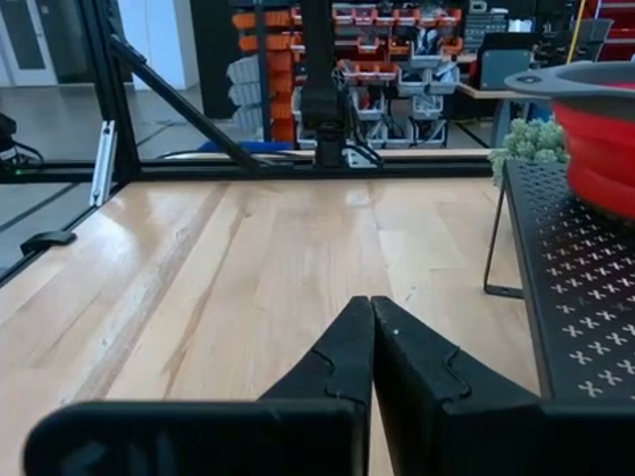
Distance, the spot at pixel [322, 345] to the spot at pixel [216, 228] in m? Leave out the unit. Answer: 0.536
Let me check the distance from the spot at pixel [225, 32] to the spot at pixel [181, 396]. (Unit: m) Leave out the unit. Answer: 4.664
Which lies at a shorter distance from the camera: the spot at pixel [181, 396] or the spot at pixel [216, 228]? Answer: spot at pixel [181, 396]
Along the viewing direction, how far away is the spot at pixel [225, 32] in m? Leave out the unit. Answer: 4.350
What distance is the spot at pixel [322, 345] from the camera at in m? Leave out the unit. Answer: 0.076
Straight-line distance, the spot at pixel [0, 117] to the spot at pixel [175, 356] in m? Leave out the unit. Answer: 0.659
